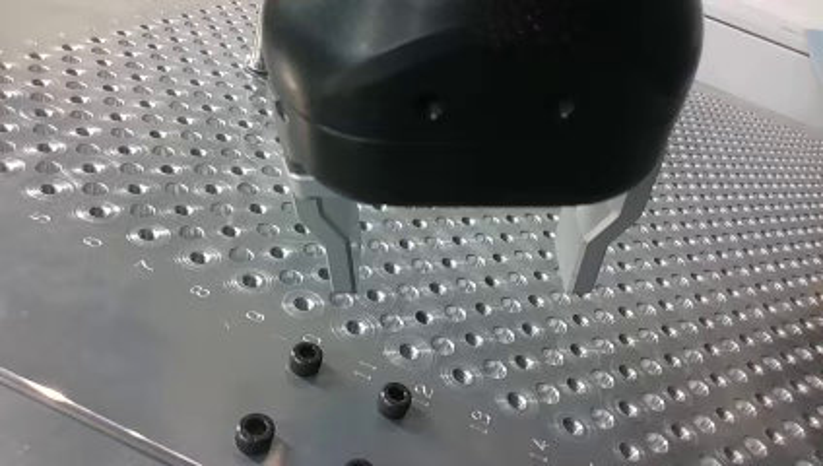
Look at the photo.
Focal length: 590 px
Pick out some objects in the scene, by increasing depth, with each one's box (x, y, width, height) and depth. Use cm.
1. black socket head screw: [235, 414, 41, 42]; 15.8 cm
2. black socket head screw: [289, 342, 33, 35]; 17.8 cm
3. black socket head screw: [377, 383, 35, 36]; 18.2 cm

